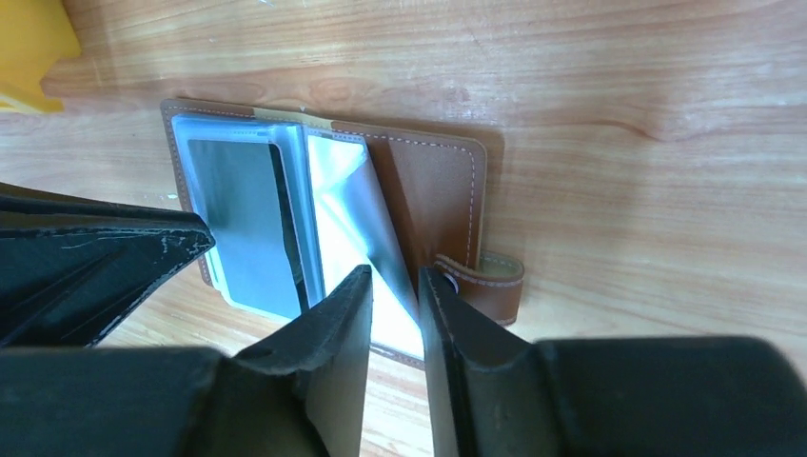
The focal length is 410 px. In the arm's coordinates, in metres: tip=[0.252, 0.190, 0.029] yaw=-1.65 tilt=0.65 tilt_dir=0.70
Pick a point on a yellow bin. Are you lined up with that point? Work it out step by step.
Yellow bin: pixel (37, 35)
Spot straight below the gripper: (394, 264)
Offset right in the picture ≈ -0.182 m
Offset up in the picture ≈ 0.083 m
Picture right, in the arm's axes = (cos(yaw), sin(yaw)) = (cos(-1.65), sin(-1.65)) = (-0.079, -0.997)
Picture up, in the arm's axes = (-sin(yaw), cos(yaw)) = (0.997, -0.079)
Move = offset right × picture right + offset up × picture up = -0.182 × (-0.079, -0.997) + 0.083 × (0.997, -0.079) = (0.097, 0.175) m
New position = tip + move = (0.252, 0.190) + (0.097, 0.175) = (0.349, 0.365) m
Distance to move = √(0.097² + 0.175²) = 0.200 m
Lined up (within 0.02 m)? 0.200 ≥ 0.02, so no
